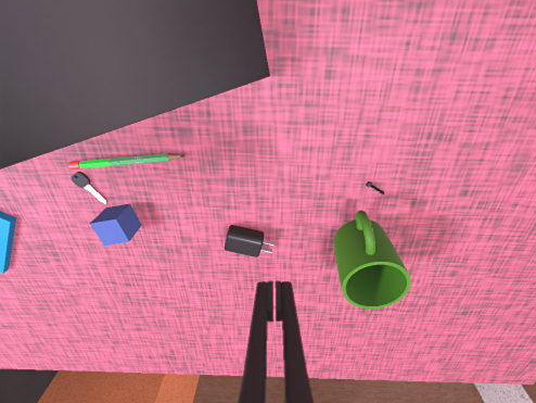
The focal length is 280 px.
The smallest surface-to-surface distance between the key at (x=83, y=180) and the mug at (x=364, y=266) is 29.4 cm.
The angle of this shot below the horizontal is 58 degrees.
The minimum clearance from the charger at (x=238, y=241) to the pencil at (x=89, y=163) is 10.4 cm.
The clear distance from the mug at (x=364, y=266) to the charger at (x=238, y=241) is 7.8 cm.
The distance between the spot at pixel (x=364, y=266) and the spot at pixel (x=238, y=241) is 15.2 cm.
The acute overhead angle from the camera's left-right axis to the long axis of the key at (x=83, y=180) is 57 degrees.
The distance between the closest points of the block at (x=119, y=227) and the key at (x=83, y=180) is 0.7 cm.
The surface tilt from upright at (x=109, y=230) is 90 degrees.
